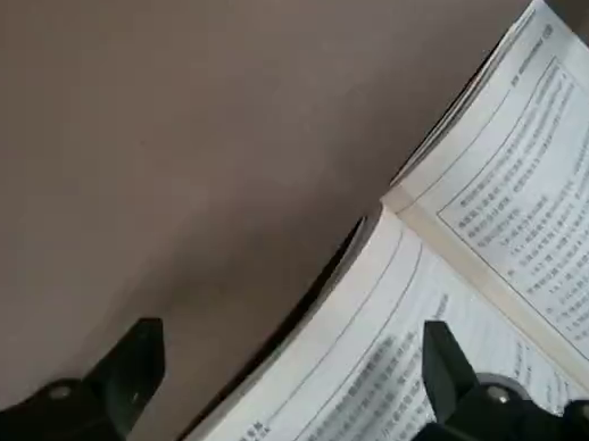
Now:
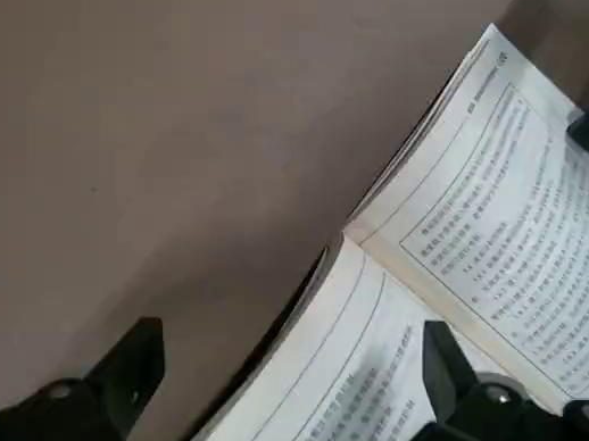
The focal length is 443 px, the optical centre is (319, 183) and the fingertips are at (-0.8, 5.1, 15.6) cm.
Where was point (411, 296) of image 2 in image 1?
[447, 267]
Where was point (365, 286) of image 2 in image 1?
[403, 255]
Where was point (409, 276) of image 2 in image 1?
[446, 248]
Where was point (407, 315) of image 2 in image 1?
[443, 286]
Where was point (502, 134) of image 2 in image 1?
[545, 108]
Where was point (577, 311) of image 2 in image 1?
out of view
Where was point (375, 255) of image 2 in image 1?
[413, 225]
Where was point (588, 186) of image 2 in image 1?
out of view
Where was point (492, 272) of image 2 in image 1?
[530, 246]
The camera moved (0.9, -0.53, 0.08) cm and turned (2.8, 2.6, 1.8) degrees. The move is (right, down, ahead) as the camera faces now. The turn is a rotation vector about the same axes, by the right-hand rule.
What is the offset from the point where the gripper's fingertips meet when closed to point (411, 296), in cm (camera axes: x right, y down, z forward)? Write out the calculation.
Match in image 1: (447, 267)
Lens distortion: small
Corrected for the turn = (447, 267) rotated by (-2.8, -2.6, -1.8) degrees = (430, 285)
Shift in x = 430 - 411 = 19 px
Pixels from centre = 430 - 319 = 111 px
Depth = (focal length · move right - pixels from centre · move ahead) / shift = (443 · 0.9 - 111 · 0.08) / 19 = (398.7 - 8.88) / 19 = 389.82 / 19 = 20.5 cm
Right of the camera = (x - centre x) · depth / focal length = (411 - 319) · 20.5 / 443 = 4.3 cm
Down from the camera = (y - centre y) · depth / focal length = (296 - 183) · 20.5 / 443 = 5.2 cm
Offset = (right, down, depth) - fingertips = (4.3, 5.2, 20.5) - (-0.8, 5.1, 15.6) = (5.1, 0.1, 4.9) cm
Between the fingers? no
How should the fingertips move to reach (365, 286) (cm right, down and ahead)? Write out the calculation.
Match in image 1: (403, 255)
Lens distortion: small
Corrected for the turn = (403, 255) rotated by (-2.8, -2.6, -1.8) degrees = (386, 274)
Shift in x = 386 - 365 = 21 px
Pixels from centre = 386 - 319 = 67 px
Depth = (focal length · move right - pixels from centre · move ahead) / shift = (443 · 0.9 - 67 · 0.08) / 21 = (398.7 - 5.36) / 21 = 393.34 / 21 = 18.7 cm
Right of the camera = (x - centre x) · depth / focal length = (365 - 319) · 18.7 / 443 = 1.9 cm
Down from the camera = (y - centre y) · depth / focal length = (286 - 183) · 18.7 / 443 = 4.3 cm
Offset = (right, down, depth) - fingertips = (1.9, 4.3, 18.7) - (-0.8, 5.1, 15.6) = (2.7, -0.8, 3.1) cm
Between the fingers? no
